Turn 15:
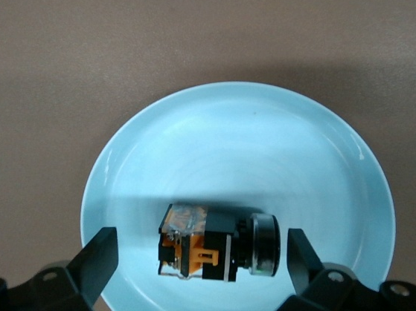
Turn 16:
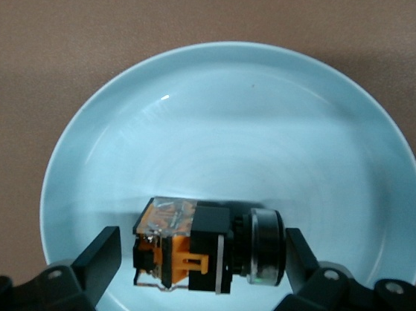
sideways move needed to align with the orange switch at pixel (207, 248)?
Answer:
For the orange switch at pixel (207, 248): 0.5 centimeters right.
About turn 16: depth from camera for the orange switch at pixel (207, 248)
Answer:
The camera is 12.3 centimeters from the orange switch at pixel (207, 248).
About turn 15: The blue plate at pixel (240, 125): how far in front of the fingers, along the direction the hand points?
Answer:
About 0.9 centimeters.
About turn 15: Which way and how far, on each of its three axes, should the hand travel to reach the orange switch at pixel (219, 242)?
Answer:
You'd move 1.0 centimeters right, 0.5 centimeters up and 0.9 centimeters back.
